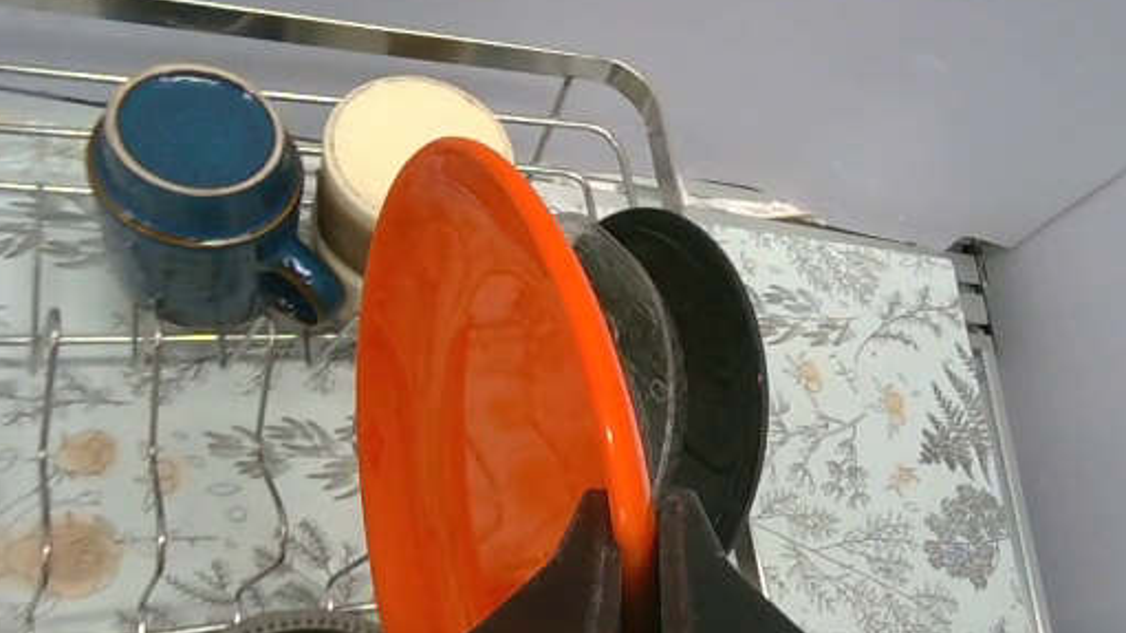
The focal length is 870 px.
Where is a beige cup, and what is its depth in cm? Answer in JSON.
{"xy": [384, 120], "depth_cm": 29.0}
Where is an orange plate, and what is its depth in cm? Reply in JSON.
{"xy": [492, 391], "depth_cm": 18.3}
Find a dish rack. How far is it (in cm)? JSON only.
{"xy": [51, 340], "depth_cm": 32.6}
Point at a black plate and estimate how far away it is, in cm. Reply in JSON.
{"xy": [688, 267], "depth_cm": 29.2}
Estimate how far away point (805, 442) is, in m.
0.462
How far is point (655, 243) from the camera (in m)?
0.304
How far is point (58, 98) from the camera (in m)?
0.354
